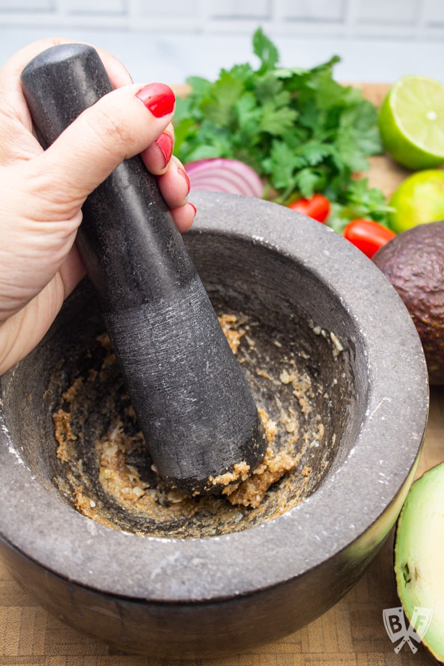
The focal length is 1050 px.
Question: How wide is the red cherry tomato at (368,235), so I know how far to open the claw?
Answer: 20 millimetres

